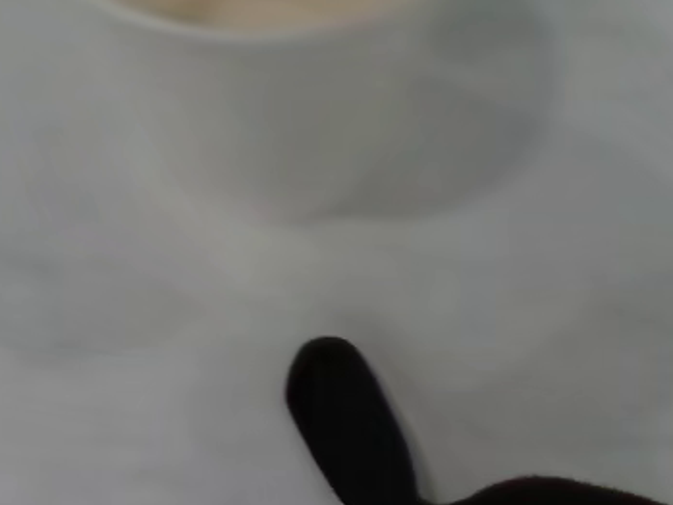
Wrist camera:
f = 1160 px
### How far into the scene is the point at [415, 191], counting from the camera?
23.8cm

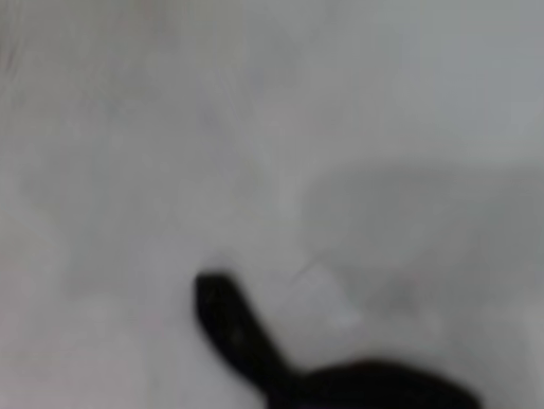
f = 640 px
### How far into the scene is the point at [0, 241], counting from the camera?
21.3cm

